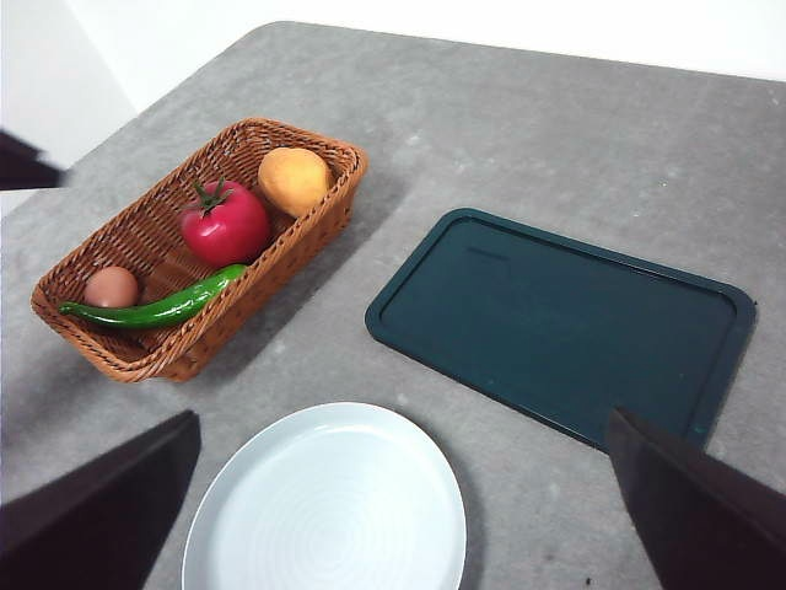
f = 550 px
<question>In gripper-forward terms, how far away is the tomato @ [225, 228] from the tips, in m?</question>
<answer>0.368</answer>
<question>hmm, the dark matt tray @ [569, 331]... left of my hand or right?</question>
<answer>right</answer>
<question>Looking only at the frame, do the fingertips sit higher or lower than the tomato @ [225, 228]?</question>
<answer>Lower</answer>
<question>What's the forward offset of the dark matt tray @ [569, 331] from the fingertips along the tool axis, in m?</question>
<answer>0.278</answer>
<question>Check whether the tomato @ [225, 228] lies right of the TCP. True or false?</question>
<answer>False</answer>
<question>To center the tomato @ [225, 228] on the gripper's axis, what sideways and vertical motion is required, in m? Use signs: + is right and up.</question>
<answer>(-0.155, -0.050)</answer>
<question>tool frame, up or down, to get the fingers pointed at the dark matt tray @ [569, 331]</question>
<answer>down</answer>
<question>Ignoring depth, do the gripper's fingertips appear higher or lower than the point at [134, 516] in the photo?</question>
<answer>Higher</answer>
